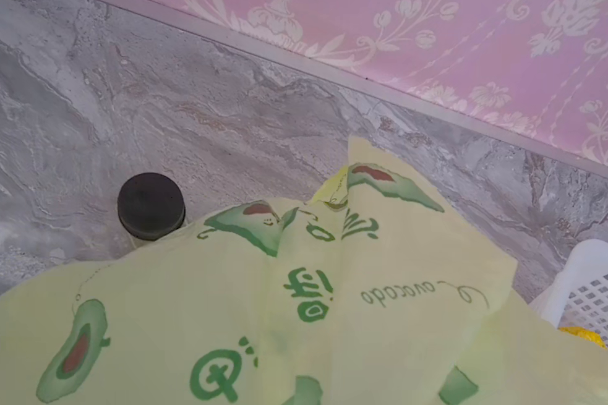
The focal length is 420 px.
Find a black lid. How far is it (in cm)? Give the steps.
Position in the image: (151, 211)
Endpoints: (120, 220), (180, 190)
Apparent span = √((180 - 120)² + (220 - 190)²) = 67 px
Actual span ≈ 4.3 cm
Distance from the camera = focal length · actual span / apparent span = 420 · 4.3 / 67 = 27.0 cm
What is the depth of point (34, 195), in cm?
35.9
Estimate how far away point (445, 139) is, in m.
0.520
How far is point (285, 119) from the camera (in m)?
0.459
